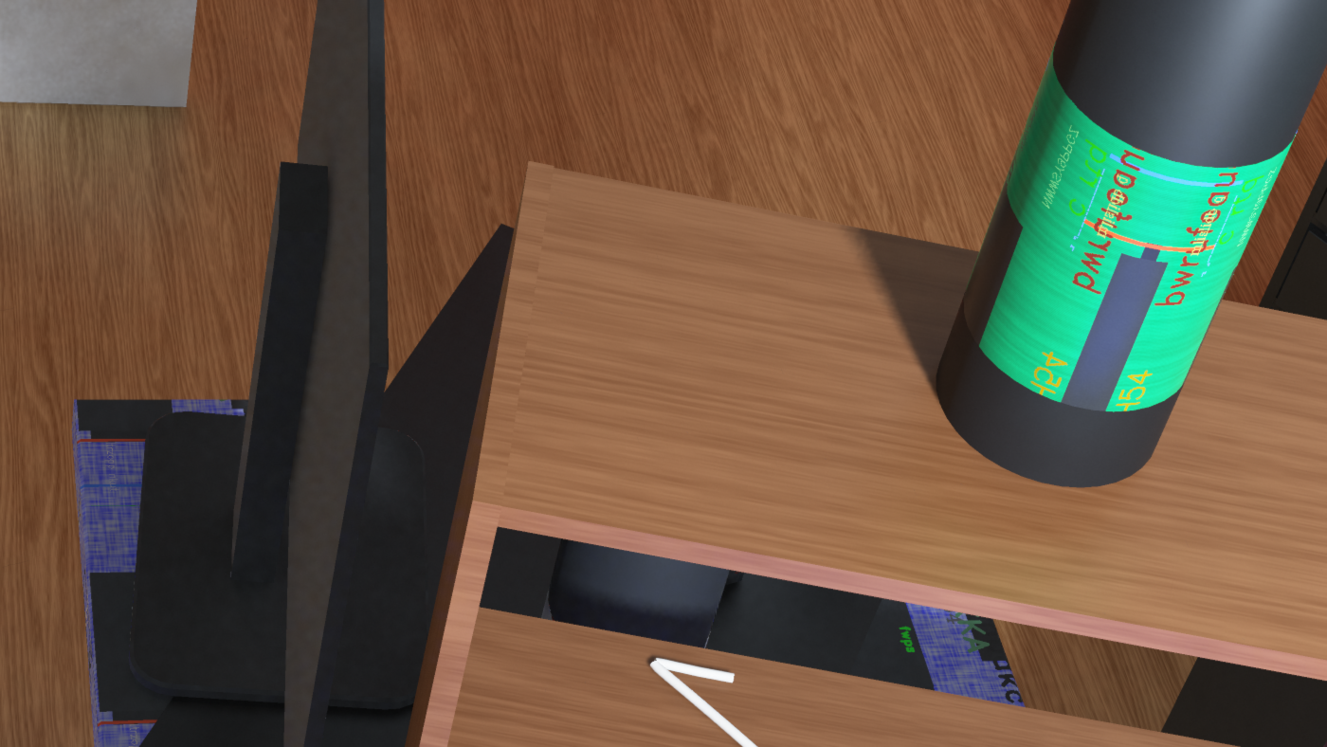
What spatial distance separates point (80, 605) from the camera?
270.0cm

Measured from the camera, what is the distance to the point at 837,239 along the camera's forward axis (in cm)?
111.7

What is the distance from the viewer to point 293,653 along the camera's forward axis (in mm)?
1443

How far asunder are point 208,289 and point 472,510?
6.984 feet

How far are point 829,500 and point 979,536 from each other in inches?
2.19

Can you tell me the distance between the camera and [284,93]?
3328 mm

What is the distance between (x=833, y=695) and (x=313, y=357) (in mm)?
364

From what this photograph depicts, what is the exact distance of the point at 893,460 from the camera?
3.380ft

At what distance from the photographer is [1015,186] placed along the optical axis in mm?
989

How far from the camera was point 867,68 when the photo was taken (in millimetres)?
3597

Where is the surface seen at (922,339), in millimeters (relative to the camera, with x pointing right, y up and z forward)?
(100, 13, 1083)

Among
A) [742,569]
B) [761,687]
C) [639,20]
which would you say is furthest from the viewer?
[639,20]

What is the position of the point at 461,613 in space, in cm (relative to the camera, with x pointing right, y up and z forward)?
(-7.3, -8.7, 101.2)

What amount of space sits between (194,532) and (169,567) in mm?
32

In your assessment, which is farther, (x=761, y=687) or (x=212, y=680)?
(x=212, y=680)

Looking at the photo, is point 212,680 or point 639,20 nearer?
point 212,680

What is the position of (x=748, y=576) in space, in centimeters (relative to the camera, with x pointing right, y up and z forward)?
(5.2, -12.5, 171.9)

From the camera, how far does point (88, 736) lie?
8.496ft

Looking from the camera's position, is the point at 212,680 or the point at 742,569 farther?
the point at 212,680

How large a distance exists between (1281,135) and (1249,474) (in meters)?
0.173

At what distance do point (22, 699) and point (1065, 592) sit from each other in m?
1.784

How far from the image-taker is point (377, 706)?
1583mm

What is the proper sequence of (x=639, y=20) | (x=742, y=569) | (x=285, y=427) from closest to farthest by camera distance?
1. (x=742, y=569)
2. (x=285, y=427)
3. (x=639, y=20)
